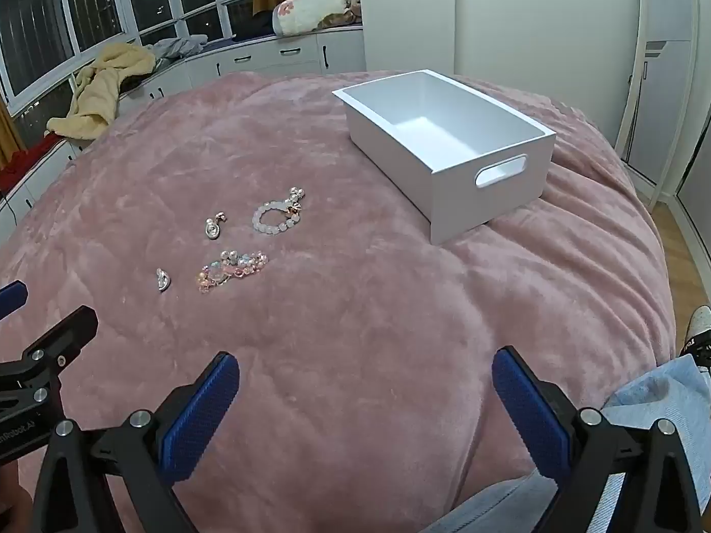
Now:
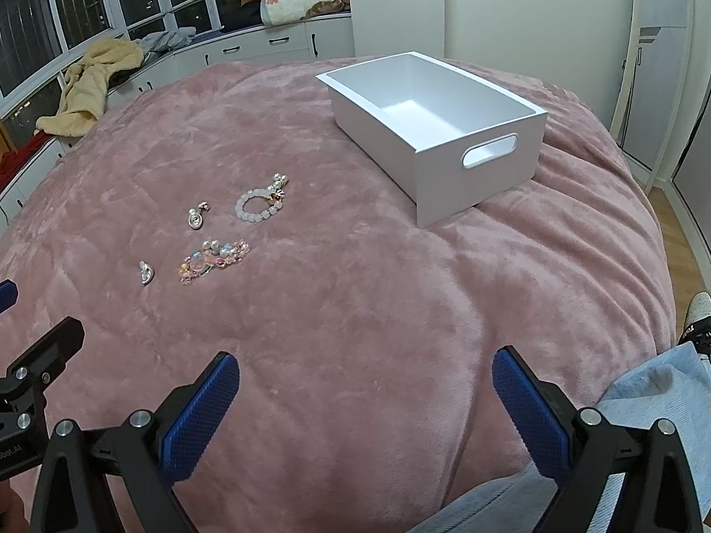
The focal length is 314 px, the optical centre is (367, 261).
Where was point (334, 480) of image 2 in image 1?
[351, 484]
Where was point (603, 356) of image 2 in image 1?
[605, 368]
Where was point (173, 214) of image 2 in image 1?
[190, 223]
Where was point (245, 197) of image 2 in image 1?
[262, 209]
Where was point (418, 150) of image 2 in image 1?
[435, 170]
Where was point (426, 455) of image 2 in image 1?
[439, 460]
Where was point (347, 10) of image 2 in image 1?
[358, 23]
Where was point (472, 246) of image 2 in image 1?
[483, 263]
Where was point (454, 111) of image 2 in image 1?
[467, 130]
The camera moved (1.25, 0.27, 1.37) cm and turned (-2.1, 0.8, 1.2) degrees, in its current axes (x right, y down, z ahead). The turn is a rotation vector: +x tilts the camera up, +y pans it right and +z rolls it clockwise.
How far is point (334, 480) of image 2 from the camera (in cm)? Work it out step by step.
Same point in image 1: (351, 484)
Lens distortion: too large to triangulate
Depth by eye ≈ 18.9 cm
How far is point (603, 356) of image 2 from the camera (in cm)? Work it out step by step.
Same point in image 1: (605, 368)
Lens distortion: too large to triangulate
Depth by eye ≈ 19.2 cm
